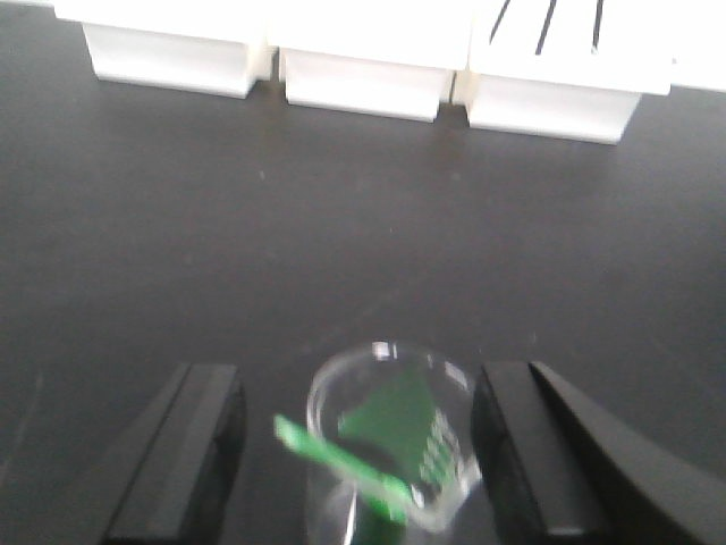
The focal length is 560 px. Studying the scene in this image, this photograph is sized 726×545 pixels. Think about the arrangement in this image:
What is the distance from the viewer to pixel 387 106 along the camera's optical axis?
1.559 feet

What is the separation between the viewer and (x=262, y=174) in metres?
0.373

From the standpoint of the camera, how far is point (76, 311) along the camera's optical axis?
251mm

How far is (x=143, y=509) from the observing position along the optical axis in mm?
73

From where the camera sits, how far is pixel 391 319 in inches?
10.55

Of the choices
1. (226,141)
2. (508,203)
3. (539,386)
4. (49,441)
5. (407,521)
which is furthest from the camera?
(226,141)

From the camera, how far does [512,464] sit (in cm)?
8.6

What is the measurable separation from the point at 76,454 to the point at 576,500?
176mm

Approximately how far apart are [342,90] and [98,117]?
189 mm

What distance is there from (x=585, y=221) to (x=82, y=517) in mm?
351

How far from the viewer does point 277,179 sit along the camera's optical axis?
37.0 centimetres

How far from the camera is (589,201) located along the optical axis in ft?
1.284

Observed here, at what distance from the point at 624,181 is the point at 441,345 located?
0.822 feet

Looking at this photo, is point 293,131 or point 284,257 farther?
point 293,131

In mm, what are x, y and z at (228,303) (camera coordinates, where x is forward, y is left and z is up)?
(265, 63, -24)

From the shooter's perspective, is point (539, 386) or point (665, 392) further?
point (665, 392)

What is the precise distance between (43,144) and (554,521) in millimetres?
397

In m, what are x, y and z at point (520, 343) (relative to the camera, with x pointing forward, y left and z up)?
(0.263, -0.074, -0.042)

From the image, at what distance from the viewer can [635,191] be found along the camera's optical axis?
411 mm

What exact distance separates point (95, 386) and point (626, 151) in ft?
1.418

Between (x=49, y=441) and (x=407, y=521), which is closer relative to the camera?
(x=407, y=521)

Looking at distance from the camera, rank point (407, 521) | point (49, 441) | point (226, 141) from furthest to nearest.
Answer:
1. point (226, 141)
2. point (49, 441)
3. point (407, 521)

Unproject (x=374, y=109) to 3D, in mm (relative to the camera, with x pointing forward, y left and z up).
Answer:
(478, -11, 122)
